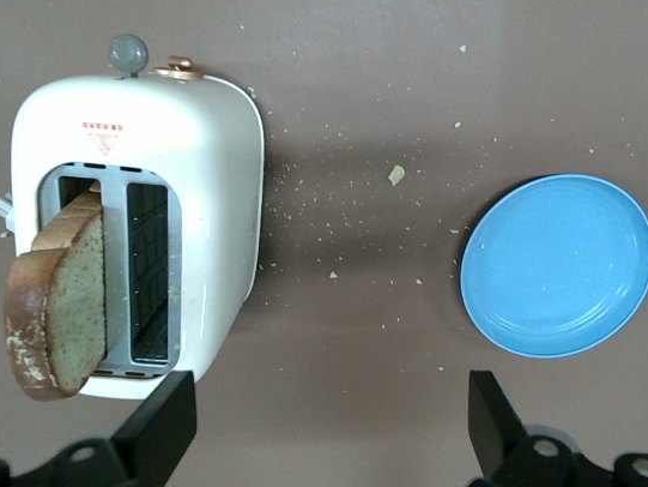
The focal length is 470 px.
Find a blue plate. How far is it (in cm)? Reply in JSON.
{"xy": [557, 270], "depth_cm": 48.3}
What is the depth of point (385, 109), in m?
0.44
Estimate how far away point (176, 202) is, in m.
0.29
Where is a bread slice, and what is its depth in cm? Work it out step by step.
Pixel: (54, 295)
Opposite edges: (52, 221), (57, 398)
Apparent span = √((57 - 52)² + (398 - 221)²) = 177 px
Actual span ≈ 10.0 cm
Depth = focal length · actual span / apparent span = 470 · 10.0 / 177 = 26.6 cm
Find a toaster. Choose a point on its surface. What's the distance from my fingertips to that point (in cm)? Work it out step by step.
Where the fingertips would meet: pixel (334, 379), depth ≈ 16.4 cm
Toaster: pixel (169, 138), depth ≈ 27.8 cm
Forward = object depth - fingertip depth = 27.8 - 16.4 = 11.4 cm
Right of the fingertips ≈ -10.6 cm
Down from the fingertips ≈ -10.2 cm
Distance = √(forward² + right² + down²) = √(11.4² + (-10.6)² + (-10.2)²) = 18.6 cm
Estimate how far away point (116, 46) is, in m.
0.28
